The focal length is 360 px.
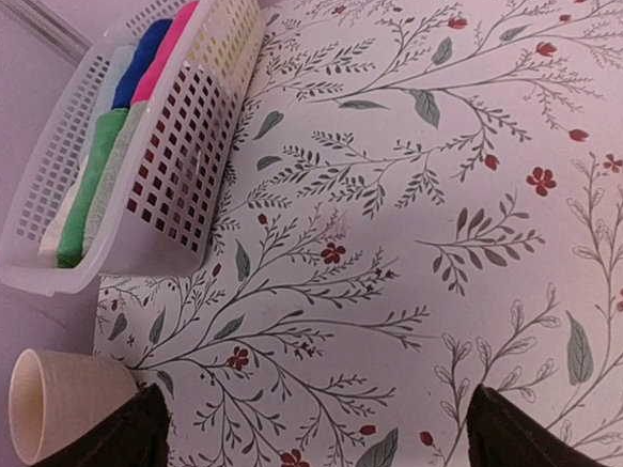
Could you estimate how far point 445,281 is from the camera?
178 mm

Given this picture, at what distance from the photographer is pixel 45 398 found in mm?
179

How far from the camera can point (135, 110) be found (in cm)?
26.8

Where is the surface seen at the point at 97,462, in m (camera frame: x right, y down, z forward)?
(-0.046, 0.049, 0.058)

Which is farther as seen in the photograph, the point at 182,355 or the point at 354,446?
the point at 182,355

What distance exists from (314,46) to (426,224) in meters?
0.208

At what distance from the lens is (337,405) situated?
181mm

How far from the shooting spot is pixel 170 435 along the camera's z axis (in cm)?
22.5

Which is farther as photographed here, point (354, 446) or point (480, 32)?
point (480, 32)

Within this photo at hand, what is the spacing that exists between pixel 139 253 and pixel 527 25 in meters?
0.306

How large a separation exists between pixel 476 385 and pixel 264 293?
0.138m

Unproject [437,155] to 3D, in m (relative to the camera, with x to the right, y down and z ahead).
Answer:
(0.075, -0.046, 0.206)

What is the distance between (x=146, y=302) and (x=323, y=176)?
18.3 cm

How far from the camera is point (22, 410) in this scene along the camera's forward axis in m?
0.209

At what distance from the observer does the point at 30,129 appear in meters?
0.345

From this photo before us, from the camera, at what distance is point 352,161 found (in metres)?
0.235

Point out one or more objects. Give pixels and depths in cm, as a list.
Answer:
- cream cup (52, 399): 18.4 cm
- basket (192, 169): 23.7 cm

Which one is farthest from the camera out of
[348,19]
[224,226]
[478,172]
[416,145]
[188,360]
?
[348,19]
